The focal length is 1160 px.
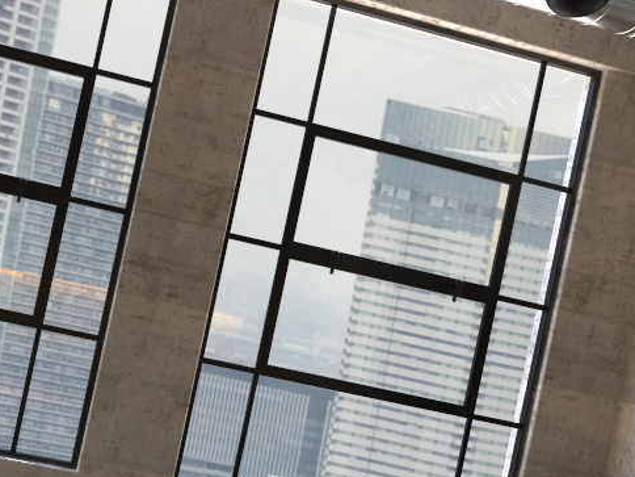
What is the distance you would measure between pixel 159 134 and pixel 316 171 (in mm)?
821

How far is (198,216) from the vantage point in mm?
5611

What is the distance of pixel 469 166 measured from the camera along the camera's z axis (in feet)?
19.9

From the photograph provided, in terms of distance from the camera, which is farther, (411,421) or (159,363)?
(411,421)

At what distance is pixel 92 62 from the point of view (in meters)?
5.57

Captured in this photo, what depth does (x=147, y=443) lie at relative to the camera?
550cm

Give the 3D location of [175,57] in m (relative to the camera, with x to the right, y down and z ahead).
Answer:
(-0.69, -0.87, 5.61)

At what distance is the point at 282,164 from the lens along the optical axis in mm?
5814

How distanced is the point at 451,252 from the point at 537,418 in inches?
37.7

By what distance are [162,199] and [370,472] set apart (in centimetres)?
174

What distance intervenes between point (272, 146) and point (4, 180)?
1320 mm

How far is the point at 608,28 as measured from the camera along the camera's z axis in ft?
18.6

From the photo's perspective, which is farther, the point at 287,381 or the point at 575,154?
the point at 575,154

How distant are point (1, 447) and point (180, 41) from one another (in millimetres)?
2120

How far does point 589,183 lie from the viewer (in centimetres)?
619

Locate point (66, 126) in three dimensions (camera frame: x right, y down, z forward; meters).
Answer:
(-1.20, -0.53, 5.52)

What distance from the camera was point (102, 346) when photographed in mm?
5502

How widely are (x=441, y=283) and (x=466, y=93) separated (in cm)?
97

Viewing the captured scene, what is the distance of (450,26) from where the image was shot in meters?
6.01

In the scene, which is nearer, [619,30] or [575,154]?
[619,30]

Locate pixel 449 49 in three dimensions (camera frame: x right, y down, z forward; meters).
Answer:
(0.66, -0.95, 6.08)
